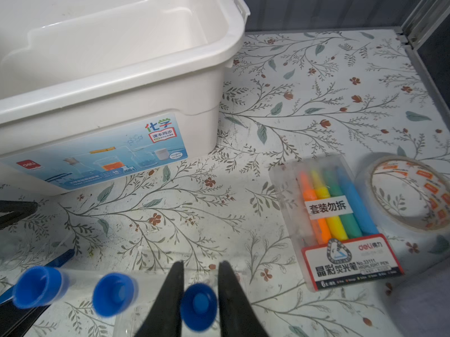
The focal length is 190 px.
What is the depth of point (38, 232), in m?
0.27
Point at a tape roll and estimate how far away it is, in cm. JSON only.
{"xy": [411, 199], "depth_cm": 23.6}
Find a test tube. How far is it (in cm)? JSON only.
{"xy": [124, 290], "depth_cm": 8.8}
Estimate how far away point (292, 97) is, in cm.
32.6
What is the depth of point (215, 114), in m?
0.22
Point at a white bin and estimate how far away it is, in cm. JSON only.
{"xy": [82, 87], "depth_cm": 13.2}
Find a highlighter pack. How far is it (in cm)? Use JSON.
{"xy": [345, 254], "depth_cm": 20.3}
